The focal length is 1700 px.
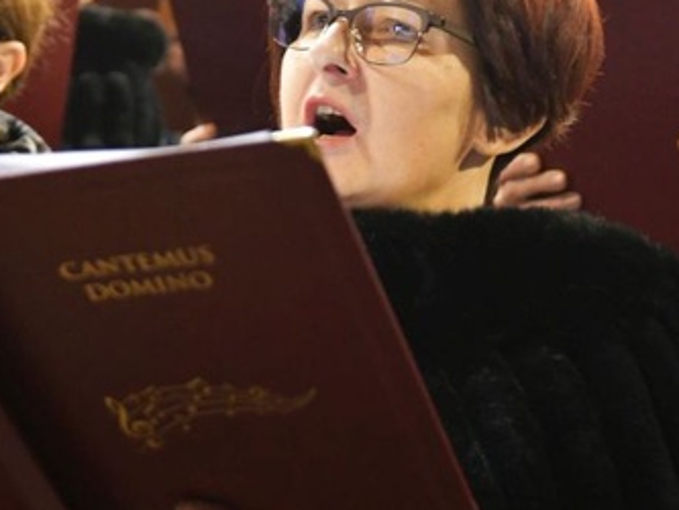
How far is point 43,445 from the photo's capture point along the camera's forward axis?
3.62 feet

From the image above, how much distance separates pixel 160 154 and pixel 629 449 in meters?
0.65

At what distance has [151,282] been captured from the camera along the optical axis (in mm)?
996

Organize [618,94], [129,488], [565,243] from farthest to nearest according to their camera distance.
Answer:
[618,94], [565,243], [129,488]

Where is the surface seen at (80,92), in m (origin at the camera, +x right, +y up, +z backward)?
(-0.42, 0.26, -2.74)

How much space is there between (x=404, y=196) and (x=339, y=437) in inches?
19.9

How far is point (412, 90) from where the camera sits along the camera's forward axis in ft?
4.96

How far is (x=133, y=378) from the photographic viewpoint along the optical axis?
1048 millimetres

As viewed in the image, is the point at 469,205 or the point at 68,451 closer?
the point at 68,451

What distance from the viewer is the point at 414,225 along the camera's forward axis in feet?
4.82

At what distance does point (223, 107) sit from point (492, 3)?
79 centimetres

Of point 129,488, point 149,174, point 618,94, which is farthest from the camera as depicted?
point 618,94

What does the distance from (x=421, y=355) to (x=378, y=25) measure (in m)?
0.30

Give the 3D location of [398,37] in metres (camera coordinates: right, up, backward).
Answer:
(0.05, 0.19, -1.52)

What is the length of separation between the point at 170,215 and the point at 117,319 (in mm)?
93

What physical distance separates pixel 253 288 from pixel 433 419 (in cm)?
13

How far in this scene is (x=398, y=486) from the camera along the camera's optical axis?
106 cm

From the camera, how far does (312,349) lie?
3.33ft

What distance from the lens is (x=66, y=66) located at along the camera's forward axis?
2.43 meters

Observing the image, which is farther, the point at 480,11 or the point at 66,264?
the point at 480,11

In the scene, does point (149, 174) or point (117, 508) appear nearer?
point (149, 174)

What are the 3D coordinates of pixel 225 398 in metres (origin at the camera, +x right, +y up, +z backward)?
(-0.07, -0.09, -1.05)

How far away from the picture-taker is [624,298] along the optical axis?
1498mm
